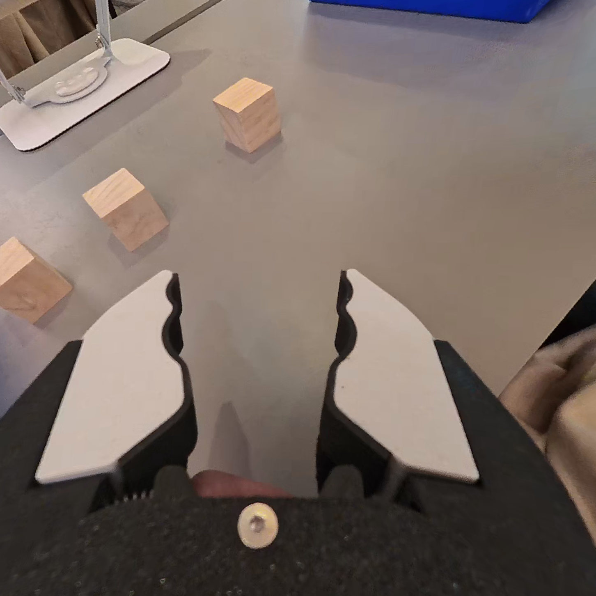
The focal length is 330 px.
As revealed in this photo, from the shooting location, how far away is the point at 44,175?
0.323 m

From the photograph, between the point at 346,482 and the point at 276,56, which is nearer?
the point at 346,482

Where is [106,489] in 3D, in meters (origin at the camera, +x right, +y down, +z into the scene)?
(-0.035, 0.034, 0.056)

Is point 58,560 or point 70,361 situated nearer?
point 58,560

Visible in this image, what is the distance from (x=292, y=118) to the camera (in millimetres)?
308

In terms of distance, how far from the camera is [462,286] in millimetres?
200

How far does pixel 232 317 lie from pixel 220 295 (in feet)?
0.066

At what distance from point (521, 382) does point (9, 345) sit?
0.370 metres

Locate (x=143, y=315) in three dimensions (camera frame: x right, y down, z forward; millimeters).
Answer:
(-47, 5, 94)

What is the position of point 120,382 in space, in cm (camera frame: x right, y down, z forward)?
(-4.2, 2.0, 7.3)

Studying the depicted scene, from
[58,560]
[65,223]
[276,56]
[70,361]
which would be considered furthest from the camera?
[276,56]

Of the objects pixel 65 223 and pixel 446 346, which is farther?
pixel 65 223

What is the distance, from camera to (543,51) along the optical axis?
30.1 centimetres

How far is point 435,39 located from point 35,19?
1436 millimetres

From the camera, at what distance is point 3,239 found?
0.918 ft

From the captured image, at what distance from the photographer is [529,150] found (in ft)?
0.808

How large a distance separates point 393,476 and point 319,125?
29.8cm

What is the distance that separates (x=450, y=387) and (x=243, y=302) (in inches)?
5.95

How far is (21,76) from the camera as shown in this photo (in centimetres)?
47.6

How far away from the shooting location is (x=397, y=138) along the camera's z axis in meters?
0.272

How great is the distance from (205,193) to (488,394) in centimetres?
25.3

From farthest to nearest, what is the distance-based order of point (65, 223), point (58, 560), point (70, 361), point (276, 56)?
point (276, 56)
point (65, 223)
point (70, 361)
point (58, 560)

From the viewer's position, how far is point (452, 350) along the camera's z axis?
0.092 metres
